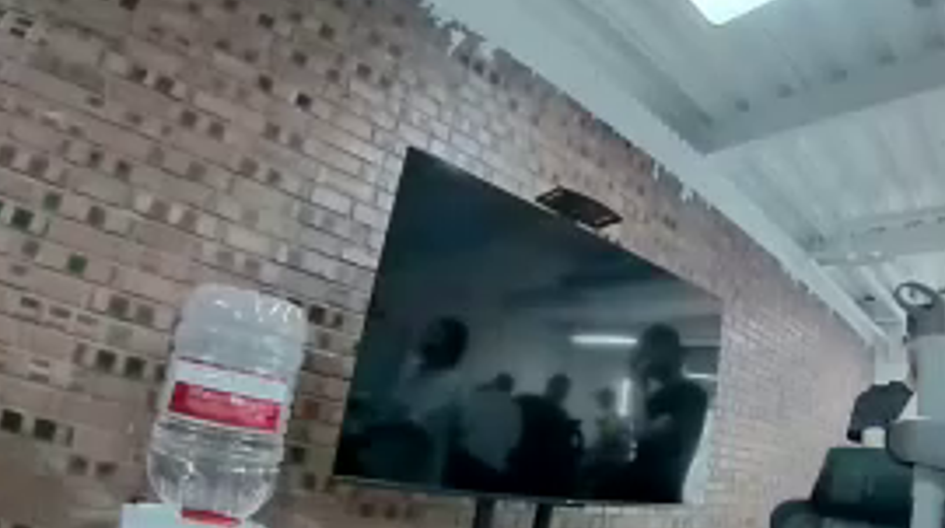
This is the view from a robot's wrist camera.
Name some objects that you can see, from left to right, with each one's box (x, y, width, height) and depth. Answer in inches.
- large clear water bottle: [147, 287, 157, 238], 34.6 in
- black flat-screen television: [336, 150, 385, 354], 50.0 in

